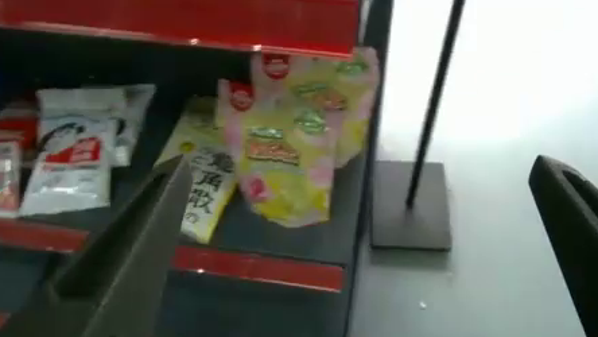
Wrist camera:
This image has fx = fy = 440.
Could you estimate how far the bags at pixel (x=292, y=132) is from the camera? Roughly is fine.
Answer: 2 feet.
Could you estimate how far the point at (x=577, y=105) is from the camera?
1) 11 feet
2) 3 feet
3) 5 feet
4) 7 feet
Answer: 3) 5 feet
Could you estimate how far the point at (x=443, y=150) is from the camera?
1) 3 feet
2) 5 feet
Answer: 2) 5 feet
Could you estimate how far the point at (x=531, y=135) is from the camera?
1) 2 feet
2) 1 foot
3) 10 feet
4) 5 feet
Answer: 4) 5 feet
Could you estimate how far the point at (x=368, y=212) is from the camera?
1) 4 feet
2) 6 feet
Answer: 1) 4 feet
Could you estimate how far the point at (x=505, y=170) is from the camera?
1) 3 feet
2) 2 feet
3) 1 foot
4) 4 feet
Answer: 4) 4 feet
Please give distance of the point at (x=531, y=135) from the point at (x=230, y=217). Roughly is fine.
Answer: 4 feet.
